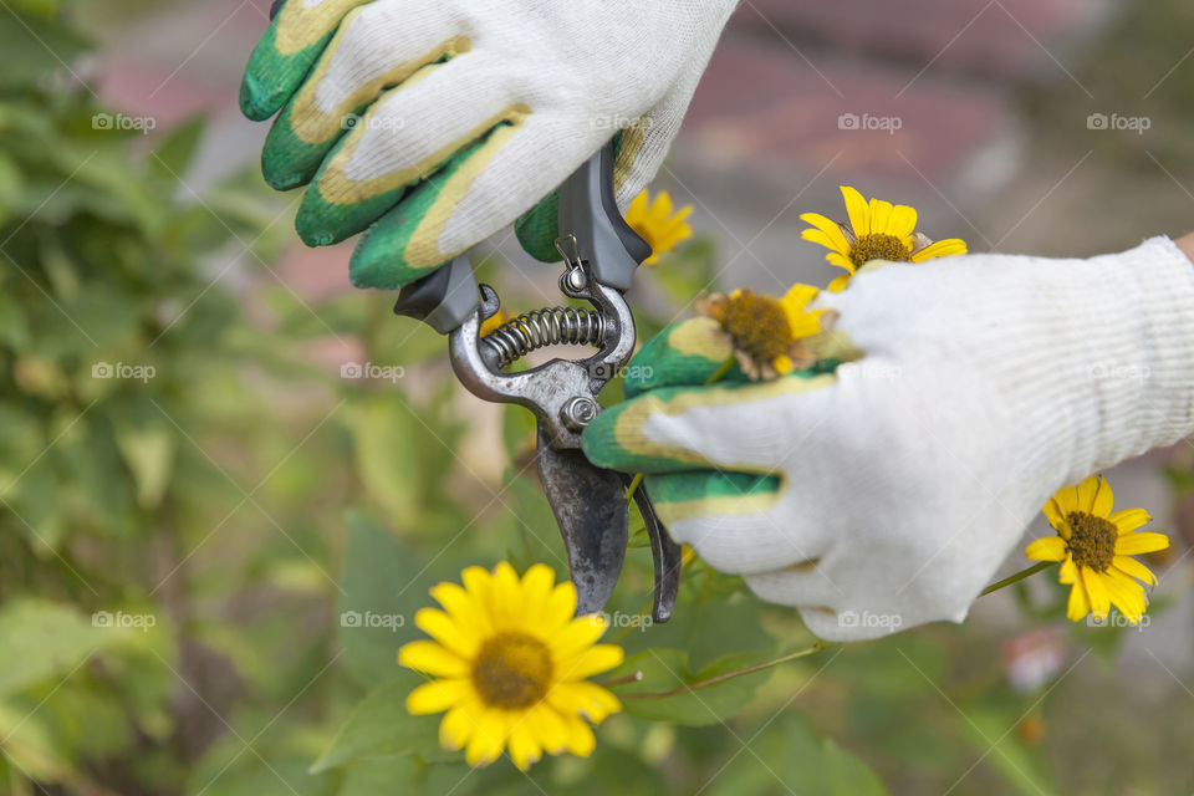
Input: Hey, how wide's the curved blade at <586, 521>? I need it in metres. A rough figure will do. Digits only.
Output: 0.02
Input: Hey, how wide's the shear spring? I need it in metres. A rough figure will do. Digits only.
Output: 0.01
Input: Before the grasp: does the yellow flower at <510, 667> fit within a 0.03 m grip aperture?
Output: No.
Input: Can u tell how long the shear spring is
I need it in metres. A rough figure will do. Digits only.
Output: 0.04
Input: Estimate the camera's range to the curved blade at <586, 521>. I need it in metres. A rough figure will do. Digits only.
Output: 0.47
